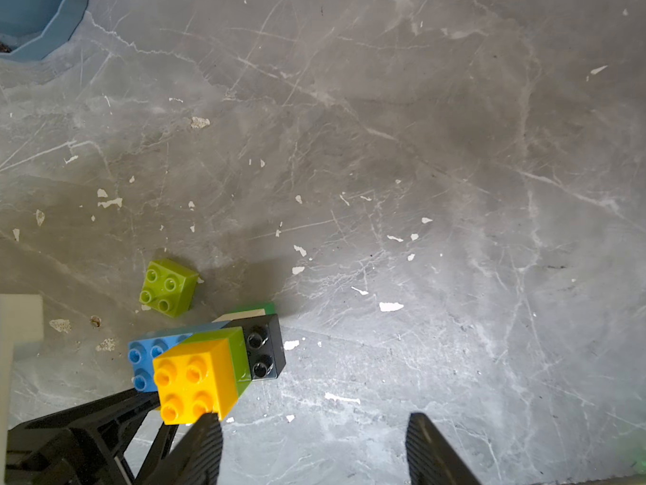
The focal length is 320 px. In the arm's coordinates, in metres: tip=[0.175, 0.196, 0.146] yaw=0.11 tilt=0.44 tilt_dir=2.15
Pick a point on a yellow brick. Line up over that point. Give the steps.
Yellow brick: at (193, 381)
Spot straight below the gripper: (349, 306)
Gap right in the picture ≈ -0.065 m
Gap up in the picture ≈ -0.013 m
Picture right, in the arm's axes = (cos(yaw), sin(yaw)) = (cos(0.11), sin(0.11)) = (0.994, 0.110)
Picture up, in the arm's axes = (-sin(yaw), cos(yaw)) = (-0.110, 0.994)
Move = gap right · picture right + gap up · picture up = -0.065 · (0.994, 0.110) + (-0.013) · (-0.110, 0.994) = (-0.063, -0.020) m
New position = tip + move = (0.175, 0.196) + (-0.063, -0.020) = (0.112, 0.176) m
Distance to move = √((-0.063)² + (-0.020)²) = 0.066 m
Lined up already (within 0.02 m)? 0.066 ≥ 0.02, so no
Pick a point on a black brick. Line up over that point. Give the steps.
Black brick: at (265, 352)
Spot straight below the gripper: (349, 306)
Gap right in the picture ≈ -0.045 m
Gap up in the picture ≈ -0.014 m
Picture right, in the arm's axes = (cos(yaw), sin(yaw)) = (cos(0.11), sin(0.11)) = (0.994, 0.110)
Picture up, in the arm's axes = (-sin(yaw), cos(yaw)) = (-0.110, 0.994)
Move = gap right · picture right + gap up · picture up = -0.045 · (0.994, 0.110) + (-0.014) · (-0.110, 0.994) = (-0.043, -0.019) m
New position = tip + move = (0.175, 0.196) + (-0.043, -0.019) = (0.132, 0.177) m
Distance to move = √((-0.043)² + (-0.019)²) = 0.047 m
Lined up already (within 0.02 m)? 0.047 ≥ 0.02, so no
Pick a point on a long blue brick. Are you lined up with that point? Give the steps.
Long blue brick: at (143, 356)
Spot straight below the gripper: (349, 306)
Gap right in the picture ≈ -0.120 m
Gap up in the picture ≈ -0.020 m
Picture right, in the arm's axes = (cos(yaw), sin(yaw)) = (cos(0.11), sin(0.11)) = (0.994, 0.110)
Picture up, in the arm's axes = (-sin(yaw), cos(yaw)) = (-0.110, 0.994)
Move = gap right · picture right + gap up · picture up = -0.120 · (0.994, 0.110) + (-0.020) · (-0.110, 0.994) = (-0.117, -0.033) m
New position = tip + move = (0.175, 0.196) + (-0.117, -0.033) = (0.058, 0.163) m
Distance to move = √((-0.117)² + (-0.033)²) = 0.122 m
Lined up (within 0.02 m)? 0.122 ≥ 0.02, so no
